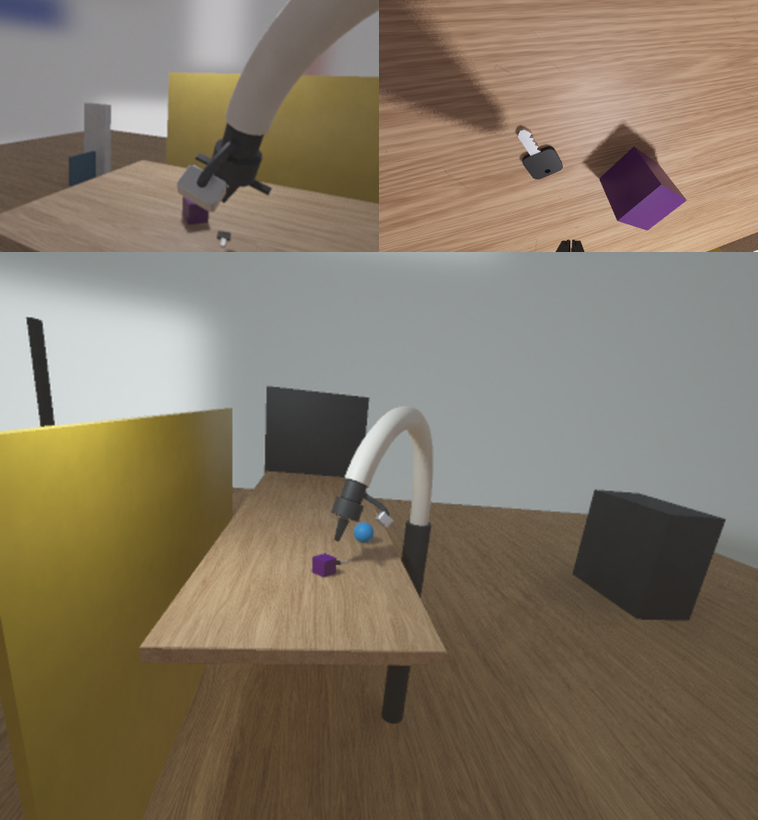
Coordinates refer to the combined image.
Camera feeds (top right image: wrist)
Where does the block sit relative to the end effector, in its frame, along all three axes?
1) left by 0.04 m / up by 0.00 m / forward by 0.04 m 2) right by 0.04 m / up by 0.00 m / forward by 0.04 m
2

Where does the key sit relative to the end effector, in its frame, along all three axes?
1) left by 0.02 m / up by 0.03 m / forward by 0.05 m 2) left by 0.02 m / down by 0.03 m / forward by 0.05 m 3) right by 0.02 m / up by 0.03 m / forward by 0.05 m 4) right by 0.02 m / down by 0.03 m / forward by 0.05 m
1

